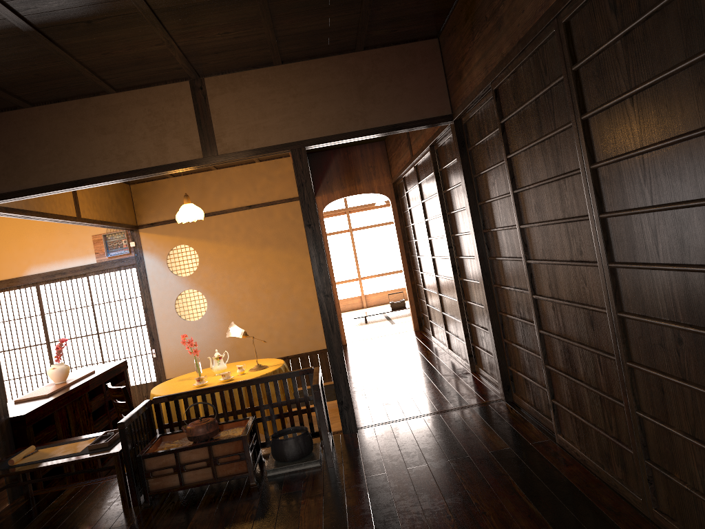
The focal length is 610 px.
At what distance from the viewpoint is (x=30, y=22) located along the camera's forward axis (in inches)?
116

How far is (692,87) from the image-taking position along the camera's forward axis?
1.68 metres

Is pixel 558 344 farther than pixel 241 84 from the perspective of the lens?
No

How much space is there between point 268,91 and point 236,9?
101cm

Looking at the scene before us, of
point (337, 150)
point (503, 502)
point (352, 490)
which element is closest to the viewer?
point (503, 502)

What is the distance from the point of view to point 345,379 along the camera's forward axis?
4225 millimetres

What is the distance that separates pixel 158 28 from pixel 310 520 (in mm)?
2634

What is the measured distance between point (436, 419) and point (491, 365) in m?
0.84

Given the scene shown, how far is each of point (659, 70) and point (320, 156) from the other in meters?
6.49

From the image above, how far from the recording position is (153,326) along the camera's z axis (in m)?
8.00

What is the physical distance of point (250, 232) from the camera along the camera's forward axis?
807 cm

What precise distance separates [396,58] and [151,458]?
9.95ft

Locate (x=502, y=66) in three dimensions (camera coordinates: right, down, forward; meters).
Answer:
(0.76, -0.91, 3.08)

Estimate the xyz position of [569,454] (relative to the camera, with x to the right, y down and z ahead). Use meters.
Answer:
(1.12, 1.07, 3.16)

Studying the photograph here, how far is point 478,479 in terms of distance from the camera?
306 centimetres

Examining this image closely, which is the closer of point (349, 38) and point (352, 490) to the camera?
point (352, 490)

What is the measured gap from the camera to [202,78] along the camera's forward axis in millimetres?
4204

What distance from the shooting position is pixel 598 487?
2.73m

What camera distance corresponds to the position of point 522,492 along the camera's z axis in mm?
2827

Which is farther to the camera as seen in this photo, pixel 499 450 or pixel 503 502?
pixel 499 450

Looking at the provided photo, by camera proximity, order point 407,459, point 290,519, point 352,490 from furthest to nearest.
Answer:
point 407,459 > point 352,490 > point 290,519

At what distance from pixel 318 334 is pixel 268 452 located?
4.00 m

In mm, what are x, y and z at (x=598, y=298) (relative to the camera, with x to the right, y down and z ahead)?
(1019, 214, 2526)
